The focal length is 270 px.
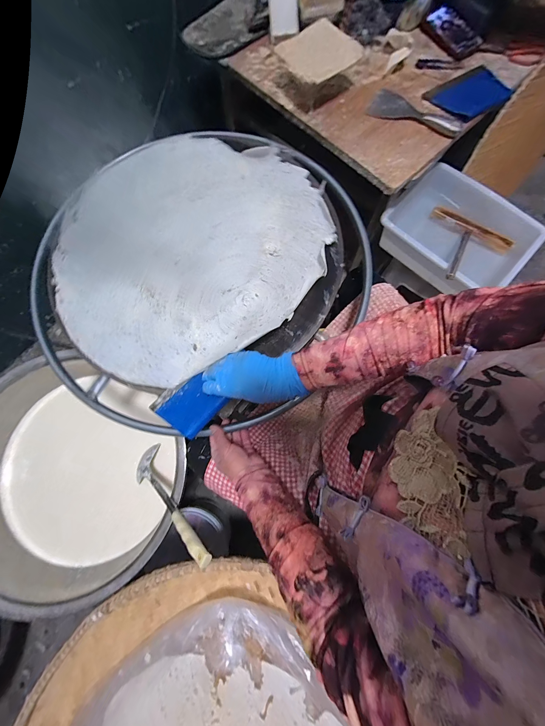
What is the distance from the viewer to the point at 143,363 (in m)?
0.486

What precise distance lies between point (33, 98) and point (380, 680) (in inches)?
50.05

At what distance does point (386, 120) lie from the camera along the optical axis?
64.2 centimetres

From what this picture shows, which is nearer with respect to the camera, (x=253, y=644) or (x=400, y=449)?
(x=400, y=449)

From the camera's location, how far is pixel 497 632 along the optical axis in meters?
0.140

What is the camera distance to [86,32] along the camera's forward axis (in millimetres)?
683

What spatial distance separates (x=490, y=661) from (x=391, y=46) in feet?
3.665

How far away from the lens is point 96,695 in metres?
0.516

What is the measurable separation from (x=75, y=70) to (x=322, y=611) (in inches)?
49.90

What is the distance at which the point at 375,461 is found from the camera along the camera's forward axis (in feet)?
1.082

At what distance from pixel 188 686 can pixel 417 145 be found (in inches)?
47.32

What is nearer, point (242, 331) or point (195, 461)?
point (242, 331)

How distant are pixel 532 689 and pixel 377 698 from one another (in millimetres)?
151

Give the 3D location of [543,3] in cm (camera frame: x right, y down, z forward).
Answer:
(65.2, -86.4, 65.1)

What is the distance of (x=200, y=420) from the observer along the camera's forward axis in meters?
0.407

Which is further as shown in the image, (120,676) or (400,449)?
(120,676)

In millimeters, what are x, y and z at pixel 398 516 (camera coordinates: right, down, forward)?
(109, 133, 234)

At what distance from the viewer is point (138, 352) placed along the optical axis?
19.33 inches

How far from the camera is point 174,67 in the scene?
0.913 meters

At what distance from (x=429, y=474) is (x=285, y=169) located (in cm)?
60.4

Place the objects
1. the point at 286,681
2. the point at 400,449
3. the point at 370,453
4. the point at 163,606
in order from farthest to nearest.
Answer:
the point at 163,606 → the point at 286,681 → the point at 370,453 → the point at 400,449

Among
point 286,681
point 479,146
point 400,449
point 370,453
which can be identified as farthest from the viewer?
point 479,146

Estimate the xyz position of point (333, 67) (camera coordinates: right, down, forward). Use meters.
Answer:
(0.134, -0.644, 0.590)
